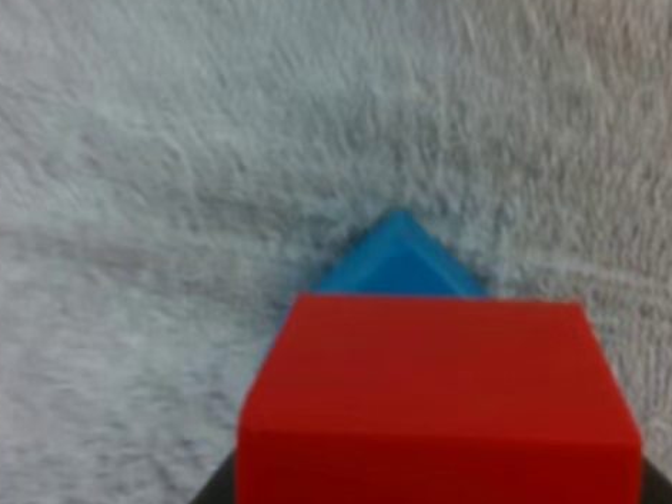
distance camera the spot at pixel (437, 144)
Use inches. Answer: 7.5 in
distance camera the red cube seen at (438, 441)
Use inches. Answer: 3.1 in
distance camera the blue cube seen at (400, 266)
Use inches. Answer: 6.7 in
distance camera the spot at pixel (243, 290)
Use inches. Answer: 7.9 in
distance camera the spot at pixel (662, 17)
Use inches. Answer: 7.1 in
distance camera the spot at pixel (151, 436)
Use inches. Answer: 8.3 in
